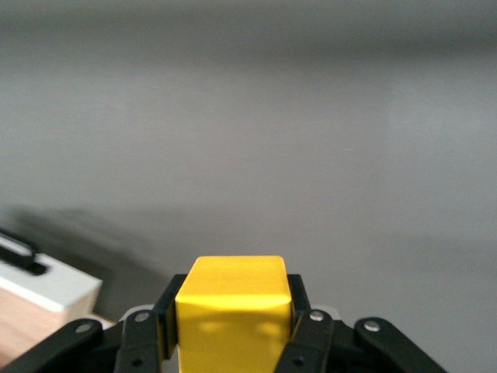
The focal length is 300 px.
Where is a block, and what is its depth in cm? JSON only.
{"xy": [233, 307], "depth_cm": 12.2}
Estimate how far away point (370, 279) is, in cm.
50.6
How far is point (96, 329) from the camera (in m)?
0.106
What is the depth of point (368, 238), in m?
0.494
